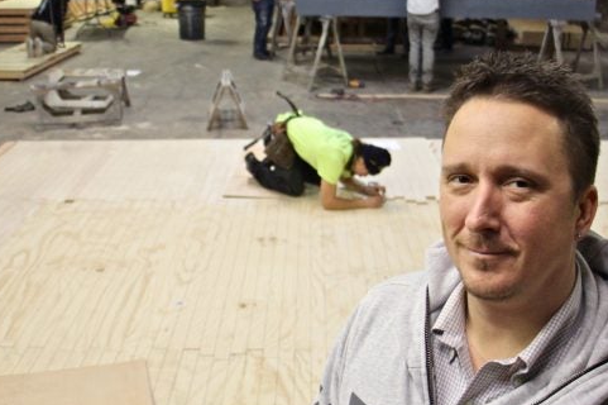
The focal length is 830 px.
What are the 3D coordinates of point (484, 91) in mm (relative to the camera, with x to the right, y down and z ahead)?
(332, -203, 1514)

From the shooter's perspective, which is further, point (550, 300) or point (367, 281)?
point (367, 281)

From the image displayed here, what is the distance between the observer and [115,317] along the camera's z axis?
434 centimetres

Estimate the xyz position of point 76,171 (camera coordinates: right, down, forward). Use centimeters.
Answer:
(-184, -25, 669)

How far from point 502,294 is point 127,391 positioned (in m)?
2.57

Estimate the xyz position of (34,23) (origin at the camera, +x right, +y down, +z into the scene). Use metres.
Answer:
(-3.97, -2.64, 12.19)

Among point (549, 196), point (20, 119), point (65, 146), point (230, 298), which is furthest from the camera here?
point (20, 119)

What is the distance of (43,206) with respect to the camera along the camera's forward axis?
19.4 ft

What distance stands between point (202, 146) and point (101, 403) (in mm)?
3996

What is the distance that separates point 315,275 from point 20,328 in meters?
1.64

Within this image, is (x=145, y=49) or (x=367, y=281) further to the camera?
(x=145, y=49)

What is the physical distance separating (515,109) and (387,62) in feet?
37.7

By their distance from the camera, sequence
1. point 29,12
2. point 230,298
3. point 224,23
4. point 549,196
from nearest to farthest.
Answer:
point 549,196
point 230,298
point 29,12
point 224,23

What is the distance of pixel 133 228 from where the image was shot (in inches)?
217

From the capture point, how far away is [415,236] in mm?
5410

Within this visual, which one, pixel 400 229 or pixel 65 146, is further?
pixel 65 146

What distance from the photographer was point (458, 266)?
1492 millimetres

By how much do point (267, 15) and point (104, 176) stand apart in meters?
6.82

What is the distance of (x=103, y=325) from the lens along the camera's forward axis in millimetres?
4244

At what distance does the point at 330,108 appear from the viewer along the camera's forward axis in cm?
988

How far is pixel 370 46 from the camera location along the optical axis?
13.9m

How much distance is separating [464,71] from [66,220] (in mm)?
4485

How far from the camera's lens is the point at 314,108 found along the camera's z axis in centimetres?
987
